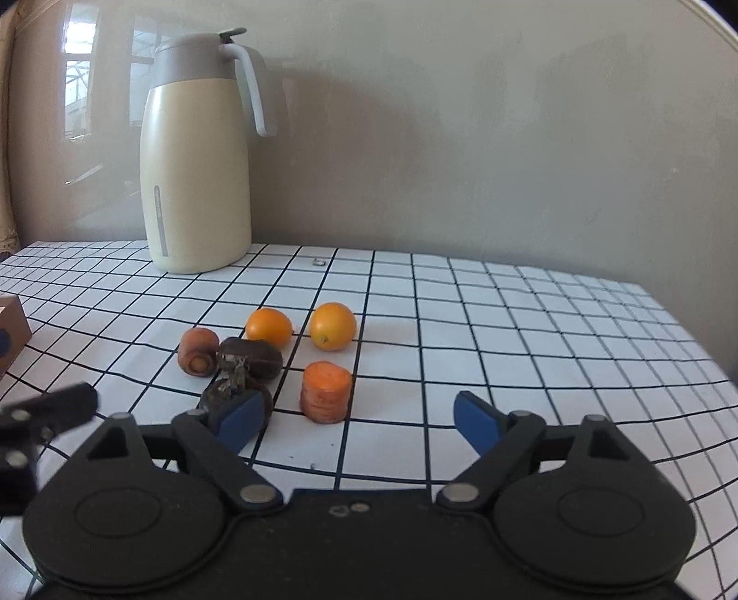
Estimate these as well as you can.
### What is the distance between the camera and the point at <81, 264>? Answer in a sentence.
From where the picture was taken, the point at <81, 264> is about 14.7 in away.

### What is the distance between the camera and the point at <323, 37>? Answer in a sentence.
From where the picture was taken, the point at <323, 37> is about 12.9 in away.

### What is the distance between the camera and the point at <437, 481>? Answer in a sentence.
From where the picture was taken, the point at <437, 481> is about 6.4 in away.

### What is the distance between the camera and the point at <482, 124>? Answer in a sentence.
From where the picture was taken, the point at <482, 124> is about 14.4 in away.

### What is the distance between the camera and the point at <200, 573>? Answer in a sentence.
From where the picture was taken, the point at <200, 573> is about 1.4 in away.

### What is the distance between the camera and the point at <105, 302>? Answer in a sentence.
From where the picture was taken, the point at <105, 302> is about 11.6 in away.

